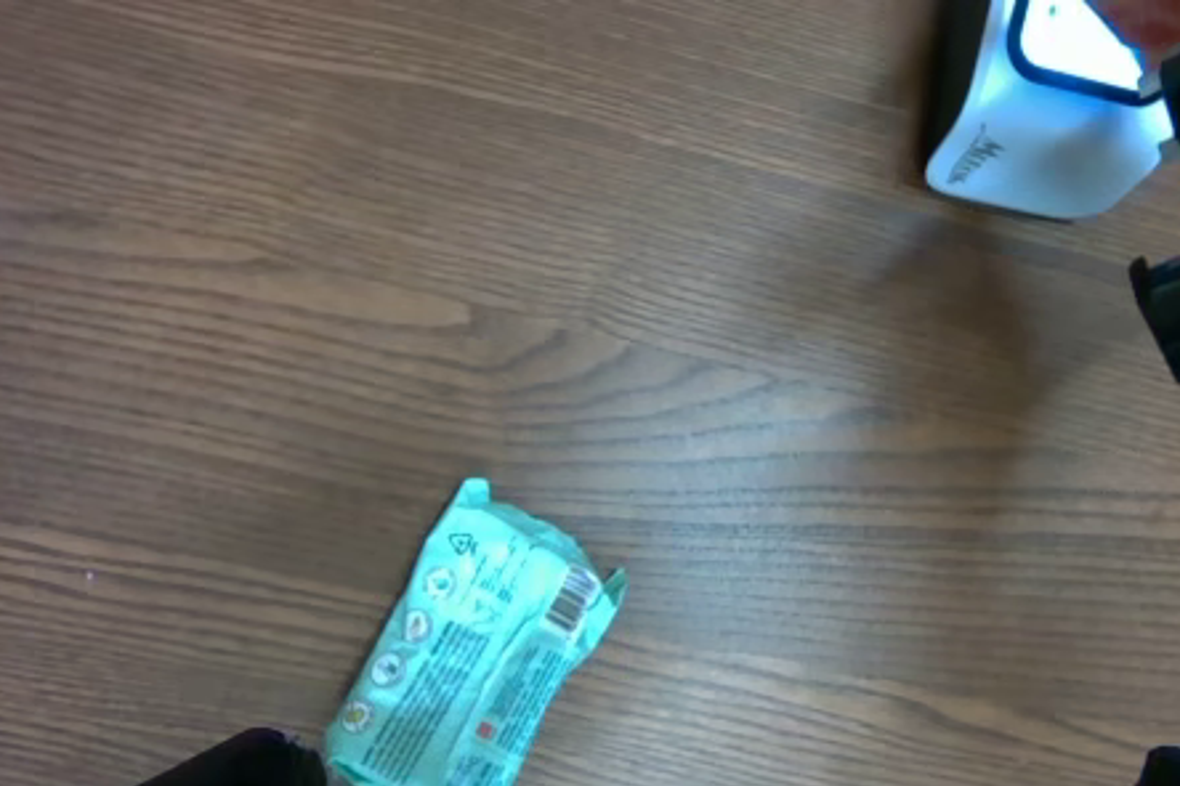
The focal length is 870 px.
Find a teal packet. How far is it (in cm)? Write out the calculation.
Position in the image: (498, 622)
Edge pixels: (388, 616), (546, 709)
Size in the image = √((546 - 388)² + (709 - 616)²) = 183 px
True size ≈ 7.0 cm
Depth = focal length × true size / size in the image = 870 × 7.0 / 183 = 33.3 cm
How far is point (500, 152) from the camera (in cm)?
36.1
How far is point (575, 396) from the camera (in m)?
0.361
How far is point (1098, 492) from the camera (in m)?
0.399
